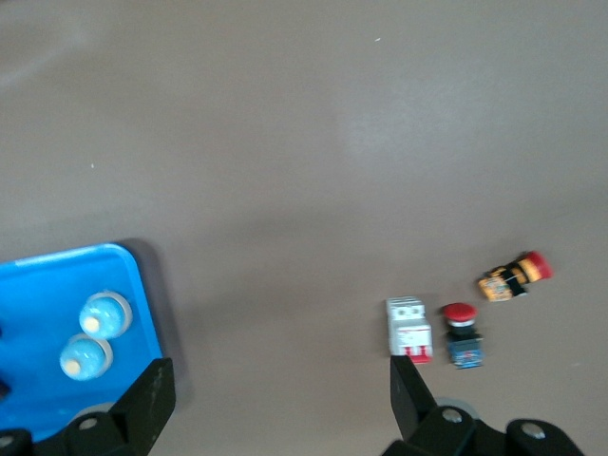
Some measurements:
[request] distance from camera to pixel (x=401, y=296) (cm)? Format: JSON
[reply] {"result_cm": 48.4}
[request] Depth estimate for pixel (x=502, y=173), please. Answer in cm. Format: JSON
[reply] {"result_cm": 45.3}
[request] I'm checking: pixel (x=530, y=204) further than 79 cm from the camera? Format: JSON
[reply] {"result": false}
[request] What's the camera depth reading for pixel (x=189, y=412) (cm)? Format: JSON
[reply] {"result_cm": 53.4}
